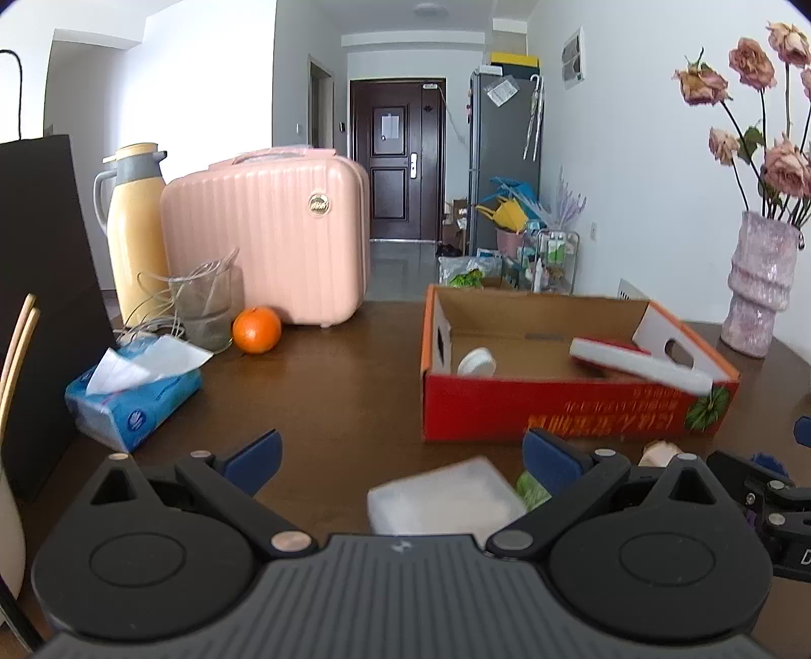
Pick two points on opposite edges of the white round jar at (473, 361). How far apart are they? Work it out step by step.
Actual size: about 3.7 cm
Edges: (461, 361), (496, 363)
Apparent size = sqrt((496 - 461)^2 + (363 - 361)^2) = 35 px
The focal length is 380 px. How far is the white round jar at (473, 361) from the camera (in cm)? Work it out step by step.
Depth = focal length * actual size / apparent size = 380 * 3.7 / 35 = 40.2 cm
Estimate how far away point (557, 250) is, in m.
1.830
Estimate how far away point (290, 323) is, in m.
0.531
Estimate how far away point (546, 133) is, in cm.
243.7
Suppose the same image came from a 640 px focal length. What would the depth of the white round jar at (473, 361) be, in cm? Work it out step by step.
Depth = focal length * actual size / apparent size = 640 * 3.7 / 35 = 67.7 cm
